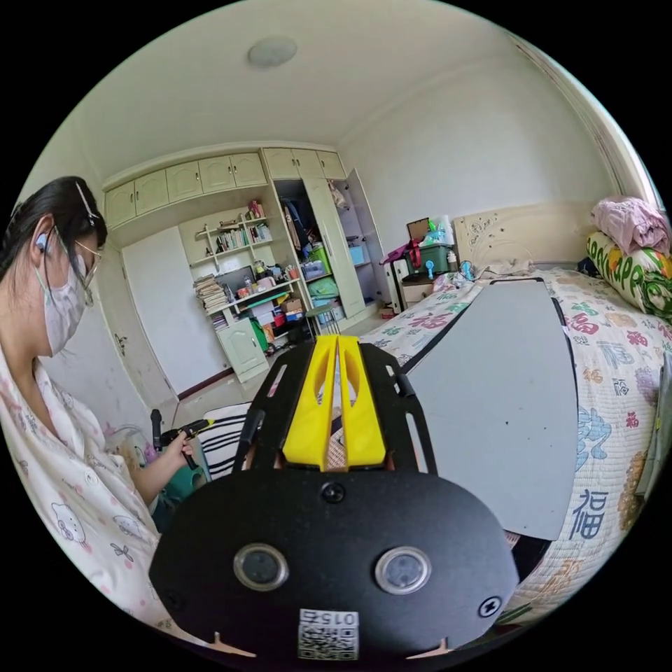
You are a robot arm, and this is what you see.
- distance camera to point (463, 418) (m): 0.4
- camera-to-point (511, 289) distance (m): 1.1
- point (451, 313) camera distance (m): 1.0
- point (283, 285) camera range (m): 2.9
